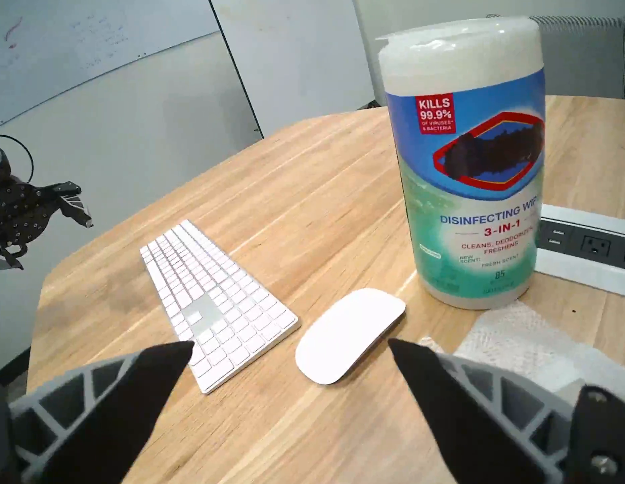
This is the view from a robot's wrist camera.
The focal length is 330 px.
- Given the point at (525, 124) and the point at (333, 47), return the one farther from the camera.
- The point at (333, 47)
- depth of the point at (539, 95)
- Approx. 7.4 inches
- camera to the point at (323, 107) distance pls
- Approx. 98.2 inches
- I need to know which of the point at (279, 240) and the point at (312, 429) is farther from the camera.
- The point at (279, 240)
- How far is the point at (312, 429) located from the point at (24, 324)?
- Approx. 86.6 inches
